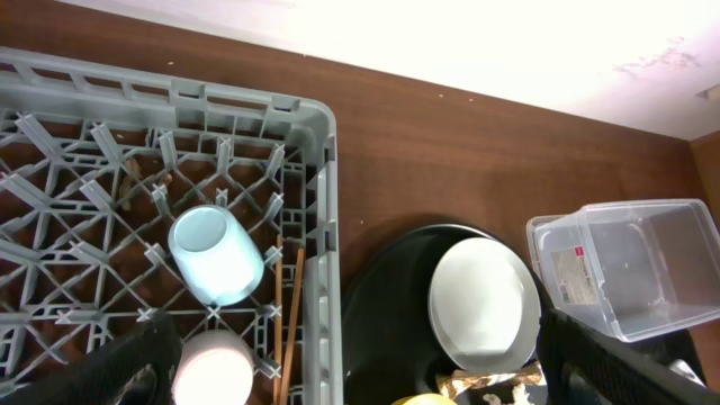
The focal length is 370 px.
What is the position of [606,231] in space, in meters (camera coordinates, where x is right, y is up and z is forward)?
(0.453, -0.051, 0.667)

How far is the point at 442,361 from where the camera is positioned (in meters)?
0.474

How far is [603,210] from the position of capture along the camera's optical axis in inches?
20.81

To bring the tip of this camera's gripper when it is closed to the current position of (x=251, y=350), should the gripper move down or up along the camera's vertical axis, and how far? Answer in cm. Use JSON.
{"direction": "down", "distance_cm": 12.1}

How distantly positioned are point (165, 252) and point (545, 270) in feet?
1.742

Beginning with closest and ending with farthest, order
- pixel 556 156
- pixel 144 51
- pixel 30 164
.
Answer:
pixel 30 164
pixel 144 51
pixel 556 156

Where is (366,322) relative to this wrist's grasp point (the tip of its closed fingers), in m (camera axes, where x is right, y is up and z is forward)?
(0.008, -0.113, 0.356)

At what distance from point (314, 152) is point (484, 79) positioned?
1.169 feet

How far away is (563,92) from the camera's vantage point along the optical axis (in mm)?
668

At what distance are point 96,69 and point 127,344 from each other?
14.11 inches

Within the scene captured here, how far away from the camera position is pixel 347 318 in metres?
0.443

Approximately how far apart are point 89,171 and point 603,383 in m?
0.460

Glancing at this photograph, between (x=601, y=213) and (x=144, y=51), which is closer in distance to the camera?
(x=144, y=51)

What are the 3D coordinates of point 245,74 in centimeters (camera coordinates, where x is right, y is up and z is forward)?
(-15.7, 17.5, 49.7)

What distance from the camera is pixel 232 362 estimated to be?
0.289 meters

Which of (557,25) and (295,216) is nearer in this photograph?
(295,216)

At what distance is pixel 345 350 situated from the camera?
0.431 metres

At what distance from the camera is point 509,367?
47.7 centimetres

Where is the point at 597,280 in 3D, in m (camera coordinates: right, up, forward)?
(0.316, -0.103, 0.483)

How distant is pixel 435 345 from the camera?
477 millimetres

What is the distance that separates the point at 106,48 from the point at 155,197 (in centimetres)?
23.0

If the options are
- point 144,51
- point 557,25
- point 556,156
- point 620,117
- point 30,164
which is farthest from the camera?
point 620,117

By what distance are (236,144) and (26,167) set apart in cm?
20.1

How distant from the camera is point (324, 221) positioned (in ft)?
1.254

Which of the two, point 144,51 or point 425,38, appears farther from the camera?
point 425,38

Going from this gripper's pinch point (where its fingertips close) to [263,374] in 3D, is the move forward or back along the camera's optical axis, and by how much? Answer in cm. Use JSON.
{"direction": "forward", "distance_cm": 28.7}

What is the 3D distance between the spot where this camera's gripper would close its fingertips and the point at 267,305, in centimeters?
32.6
